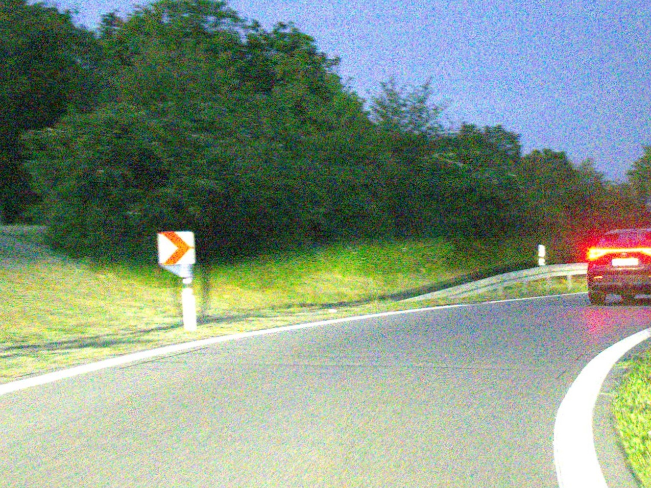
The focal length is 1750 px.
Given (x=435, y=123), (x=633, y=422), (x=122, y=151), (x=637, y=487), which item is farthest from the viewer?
(x=435, y=123)

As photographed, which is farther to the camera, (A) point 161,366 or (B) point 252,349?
(B) point 252,349

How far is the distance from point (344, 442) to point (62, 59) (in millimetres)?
34264

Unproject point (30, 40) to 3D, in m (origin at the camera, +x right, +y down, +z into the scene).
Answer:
(-7.66, -5.27, 45.39)

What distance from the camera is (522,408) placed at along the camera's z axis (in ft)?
54.0

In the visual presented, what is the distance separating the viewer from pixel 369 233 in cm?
4803

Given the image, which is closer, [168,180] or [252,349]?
[252,349]

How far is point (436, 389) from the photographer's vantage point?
1802cm

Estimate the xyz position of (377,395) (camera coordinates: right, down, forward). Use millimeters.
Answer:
(511, 1494, 17317)

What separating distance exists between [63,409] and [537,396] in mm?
4853

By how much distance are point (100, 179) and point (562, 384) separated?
760 inches

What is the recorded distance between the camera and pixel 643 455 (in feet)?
43.1

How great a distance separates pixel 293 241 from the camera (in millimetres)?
40463

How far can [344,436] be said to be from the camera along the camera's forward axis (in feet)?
45.3

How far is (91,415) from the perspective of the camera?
49.9 ft

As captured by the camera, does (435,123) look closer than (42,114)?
No

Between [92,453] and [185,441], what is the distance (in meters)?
1.01

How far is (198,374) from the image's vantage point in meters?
19.8

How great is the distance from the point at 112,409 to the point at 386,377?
173 inches

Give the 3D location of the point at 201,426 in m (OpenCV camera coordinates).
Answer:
(-1.02, 1.49, 14.38)

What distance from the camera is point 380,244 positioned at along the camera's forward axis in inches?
1884

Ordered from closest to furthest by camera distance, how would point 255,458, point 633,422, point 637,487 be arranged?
point 637,487 → point 255,458 → point 633,422

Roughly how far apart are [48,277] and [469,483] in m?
22.7
